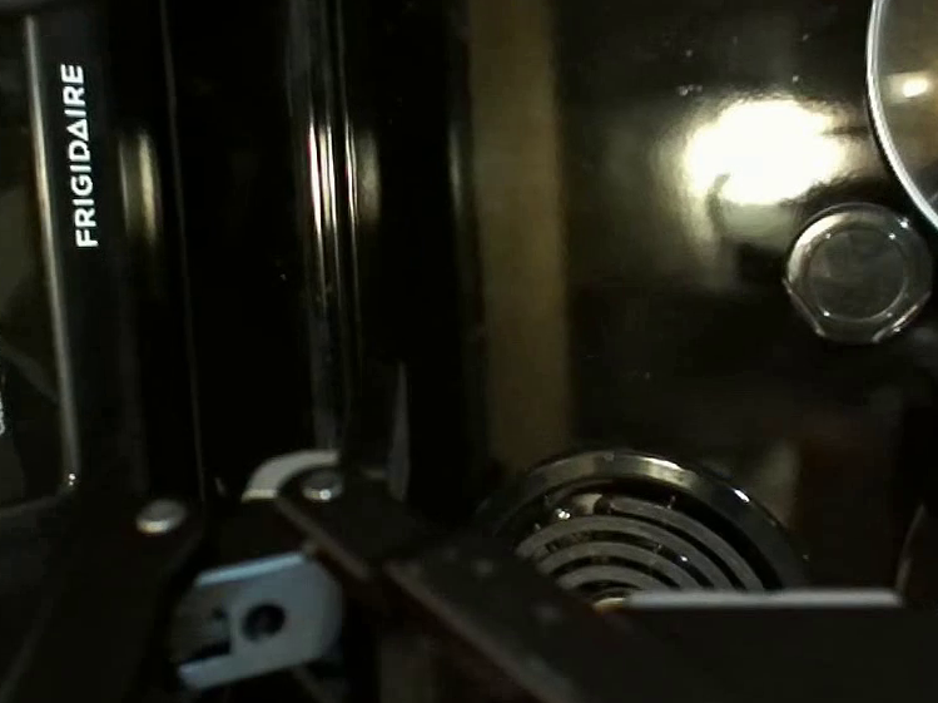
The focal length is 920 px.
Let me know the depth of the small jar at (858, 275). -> The depth of the small jar at (858, 275) is 28.7 centimeters.
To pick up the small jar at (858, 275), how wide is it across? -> For the small jar at (858, 275), the width is 4.3 centimeters.
